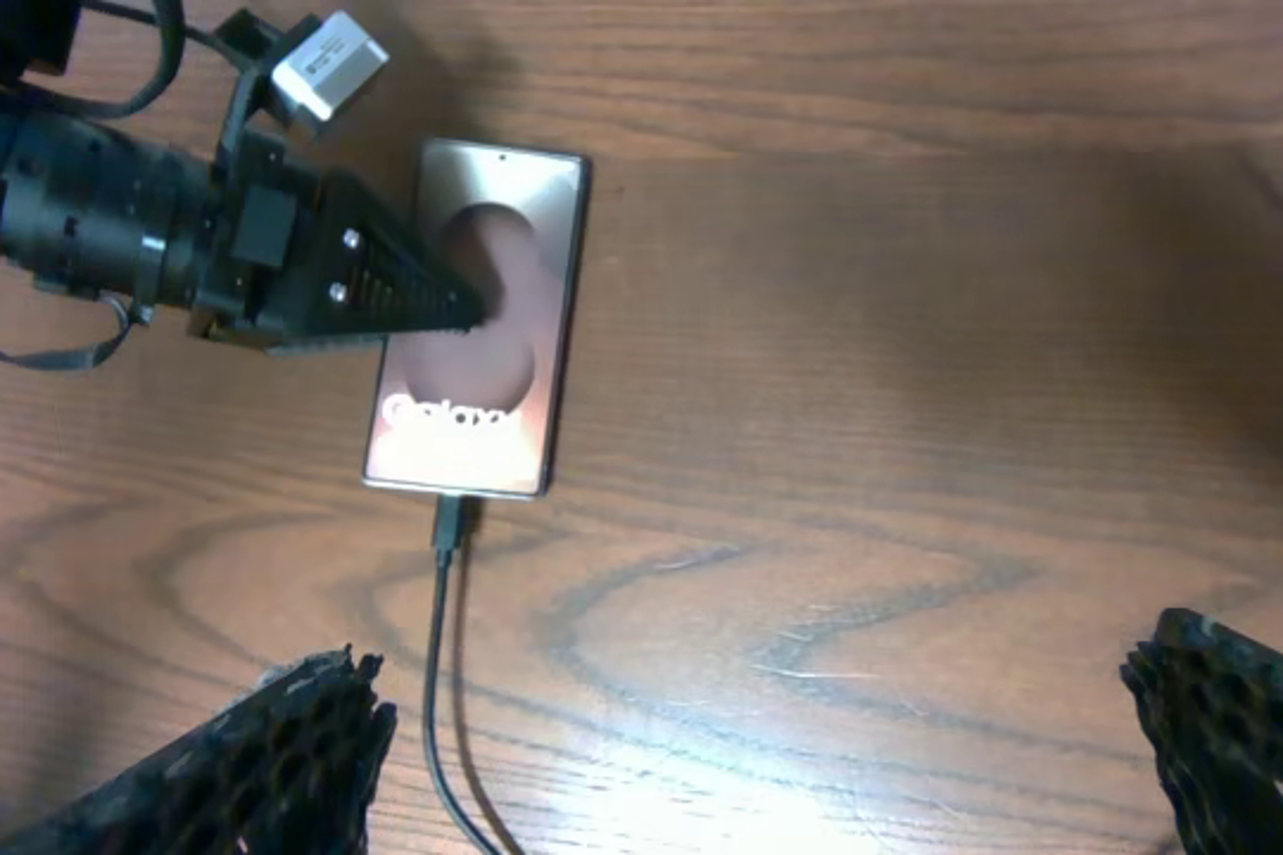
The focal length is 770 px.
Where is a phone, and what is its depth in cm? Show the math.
Pixel: (466, 388)
Edges: (454, 491), (501, 148)
Size in pixels = √((501 − 454)² + (491 − 148)²) = 346 px
True size ≈ 16.5 cm
Depth = focal length × true size ÷ size in pixels = 770 × 16.5 ÷ 346 = 36.7 cm
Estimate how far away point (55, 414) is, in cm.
39.5
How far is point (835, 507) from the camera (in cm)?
31.9
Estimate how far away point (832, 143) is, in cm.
35.4
